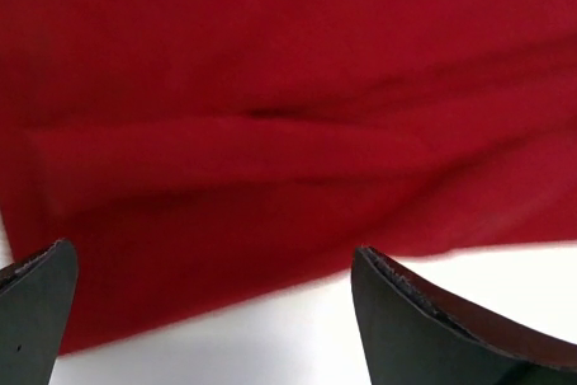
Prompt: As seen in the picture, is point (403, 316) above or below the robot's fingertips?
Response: Point (403, 316) appears below the robot's fingertips in the picture.

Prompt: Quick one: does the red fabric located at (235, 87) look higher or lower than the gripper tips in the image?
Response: In the image, the red fabric located at (235, 87) appears higher than the gripper tips.

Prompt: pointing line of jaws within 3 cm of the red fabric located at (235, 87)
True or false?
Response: true

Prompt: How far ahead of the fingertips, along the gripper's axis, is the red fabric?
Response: 10.1 cm ahead.

